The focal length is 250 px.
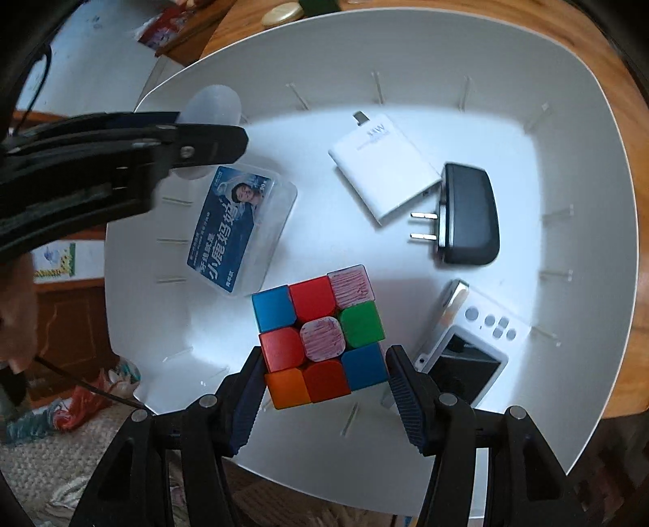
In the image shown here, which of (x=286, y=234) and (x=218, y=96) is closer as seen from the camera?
(x=218, y=96)

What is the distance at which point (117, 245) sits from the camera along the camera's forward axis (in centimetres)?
14.1

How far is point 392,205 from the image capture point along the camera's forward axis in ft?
0.406

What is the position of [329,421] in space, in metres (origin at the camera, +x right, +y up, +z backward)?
(0.000, -0.090, -0.151)

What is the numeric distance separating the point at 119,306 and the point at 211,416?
0.518ft

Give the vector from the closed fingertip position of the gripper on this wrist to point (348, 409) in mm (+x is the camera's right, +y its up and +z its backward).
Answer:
(13, -52, -35)

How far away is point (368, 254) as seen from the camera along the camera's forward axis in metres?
0.157

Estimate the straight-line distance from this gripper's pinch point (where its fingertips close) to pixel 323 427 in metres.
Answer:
0.058

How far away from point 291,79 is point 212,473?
0.655 ft

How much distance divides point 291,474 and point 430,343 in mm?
102

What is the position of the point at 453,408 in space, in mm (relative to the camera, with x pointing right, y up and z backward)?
(40, -39, -66)

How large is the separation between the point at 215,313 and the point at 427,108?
0.761ft

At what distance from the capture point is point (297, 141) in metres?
0.165

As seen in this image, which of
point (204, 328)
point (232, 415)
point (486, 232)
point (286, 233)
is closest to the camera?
point (232, 415)

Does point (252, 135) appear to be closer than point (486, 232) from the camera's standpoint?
No

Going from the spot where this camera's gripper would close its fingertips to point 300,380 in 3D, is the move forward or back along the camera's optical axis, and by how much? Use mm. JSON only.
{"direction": "back", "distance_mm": 33}

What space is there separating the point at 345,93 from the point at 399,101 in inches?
1.49

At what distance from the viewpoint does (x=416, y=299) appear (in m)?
0.149

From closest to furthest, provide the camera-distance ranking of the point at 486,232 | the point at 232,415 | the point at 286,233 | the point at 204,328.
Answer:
the point at 232,415 < the point at 486,232 < the point at 286,233 < the point at 204,328

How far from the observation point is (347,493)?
90 millimetres

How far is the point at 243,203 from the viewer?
146 mm

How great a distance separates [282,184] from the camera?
5.78 inches

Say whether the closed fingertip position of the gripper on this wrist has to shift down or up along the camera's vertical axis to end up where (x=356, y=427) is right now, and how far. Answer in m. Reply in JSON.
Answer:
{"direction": "down", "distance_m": 0.056}

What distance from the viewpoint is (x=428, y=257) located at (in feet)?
0.474

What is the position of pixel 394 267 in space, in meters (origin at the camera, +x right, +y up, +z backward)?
(0.041, 0.012, -0.152)

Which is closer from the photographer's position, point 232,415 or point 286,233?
point 232,415

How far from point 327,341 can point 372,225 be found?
0.288 feet
